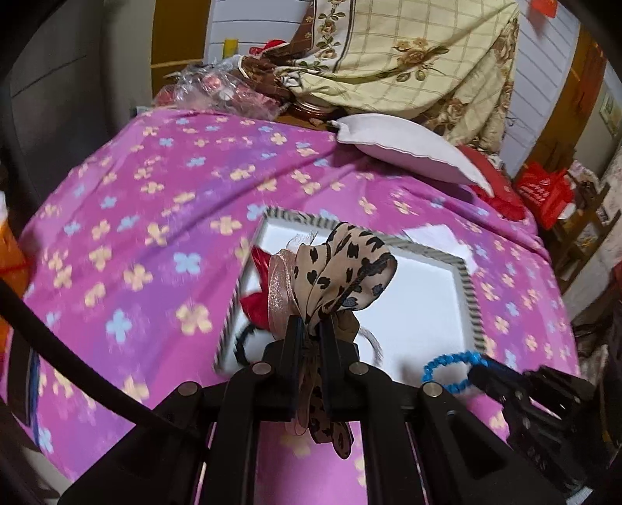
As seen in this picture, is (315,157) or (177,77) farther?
(177,77)

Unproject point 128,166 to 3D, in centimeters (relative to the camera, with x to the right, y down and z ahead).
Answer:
(-40.1, -20.8, 37.8)

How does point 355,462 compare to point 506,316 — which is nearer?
point 355,462

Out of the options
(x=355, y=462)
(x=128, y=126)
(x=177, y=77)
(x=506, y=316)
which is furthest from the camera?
(x=177, y=77)

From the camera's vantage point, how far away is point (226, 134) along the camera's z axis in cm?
50.9

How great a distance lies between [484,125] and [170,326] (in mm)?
1243

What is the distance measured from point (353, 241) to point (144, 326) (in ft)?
0.834

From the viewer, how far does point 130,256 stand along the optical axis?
0.259 metres

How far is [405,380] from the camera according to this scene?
0.808 ft

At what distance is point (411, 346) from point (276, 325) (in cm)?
21.7

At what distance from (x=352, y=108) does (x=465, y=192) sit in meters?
0.453

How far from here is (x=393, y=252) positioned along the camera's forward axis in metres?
0.359

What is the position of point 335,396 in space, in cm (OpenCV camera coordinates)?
(0.8, 4.4, 6.9)

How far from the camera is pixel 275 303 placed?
0.136m

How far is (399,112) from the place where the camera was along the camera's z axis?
0.651m

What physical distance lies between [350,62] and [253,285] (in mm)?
873

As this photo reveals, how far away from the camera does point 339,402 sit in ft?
0.217

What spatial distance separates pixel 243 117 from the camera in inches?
25.05

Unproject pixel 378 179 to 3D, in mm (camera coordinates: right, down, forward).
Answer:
(148, -180, 495)

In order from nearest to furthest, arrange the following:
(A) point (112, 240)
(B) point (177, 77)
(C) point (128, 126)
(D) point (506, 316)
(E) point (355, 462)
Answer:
(E) point (355, 462), (A) point (112, 240), (D) point (506, 316), (C) point (128, 126), (B) point (177, 77)

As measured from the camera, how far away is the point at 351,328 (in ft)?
0.430

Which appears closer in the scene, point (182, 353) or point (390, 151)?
point (182, 353)

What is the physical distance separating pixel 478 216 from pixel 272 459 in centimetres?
63.6
